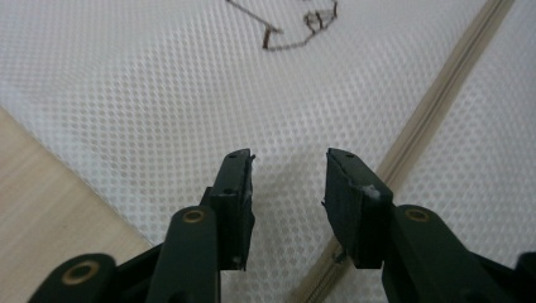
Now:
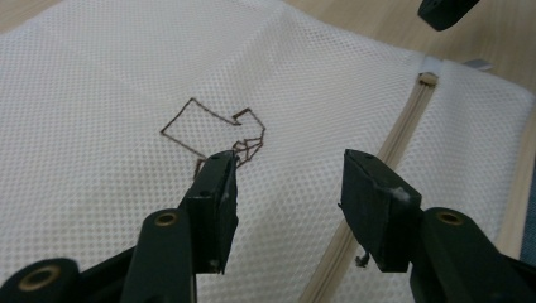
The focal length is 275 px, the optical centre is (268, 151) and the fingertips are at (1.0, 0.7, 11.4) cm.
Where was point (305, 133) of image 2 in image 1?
[382, 7]
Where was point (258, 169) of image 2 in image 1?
[333, 39]
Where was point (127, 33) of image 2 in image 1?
out of view
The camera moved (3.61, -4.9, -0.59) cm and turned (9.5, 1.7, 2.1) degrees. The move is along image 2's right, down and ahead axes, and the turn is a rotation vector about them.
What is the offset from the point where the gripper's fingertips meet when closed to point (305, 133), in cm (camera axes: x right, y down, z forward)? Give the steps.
Same point in image 1: (382, 7)
Lens distortion: small
Without the rotation = (382, 7) rotated by (-9.5, -1.7, -2.1) degrees = (361, 59)
Disparity in y = 59 − 133 = -74 px
Pixels from centre = 59 − 151 = -92 px
Depth = (focal length × move down − pixels from centre × move ahead) ÷ disparity = (275 × (-4.9) − (-92) × (-0.59)) ÷ (-74) = (-1347.5 − 54.28) ÷ (-74) = -1401.78 ÷ (-74) = 18.9 cm
Right of the camera = (x − centre x) × depth ÷ focal length = (305 − 268) × 18.9 ÷ 275 = 2.5 cm
Down from the camera = (y − centre y) × depth ÷ focal length = (133 − 151) × 18.9 ÷ 275 = -1.2 cm
Offset = (right, down, depth) − fingertips = (2.5, -1.2, 18.9) − (1.0, 0.7, 11.4) = (1.5, -1.9, 7.5) cm
Between the fingers? no
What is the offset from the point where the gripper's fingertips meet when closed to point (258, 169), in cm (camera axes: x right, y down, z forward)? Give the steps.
Same point in image 1: (333, 39)
Lens distortion: small
Without the rotation = (333, 39) rotated by (-9.5, -1.7, -2.1) degrees = (318, 88)
Disparity in y = 88 − 169 = -81 px
Pixels from centre = 88 − 151 = -63 px
Depth = (focal length × move down − pixels from centre × move ahead) ÷ disparity = (275 × (-4.9) − (-63) × (-0.59)) ÷ (-81) = (-1347.5 − 37.17) ÷ (-81) = -1384.67 ÷ (-81) = 17.1 cm
Right of the camera = (x − centre x) × depth ÷ focal length = (258 − 268) × 17.1 ÷ 275 = -0.6 cm
Down from the camera = (y − centre y) × depth ÷ focal length = (169 − 151) × 17.1 ÷ 275 = 1.1 cm
Offset = (right, down, depth) − fingertips = (-0.6, 1.1, 17.1) − (1.0, 0.7, 11.4) = (-1.6, 0.4, 5.7) cm
Between the fingers? no
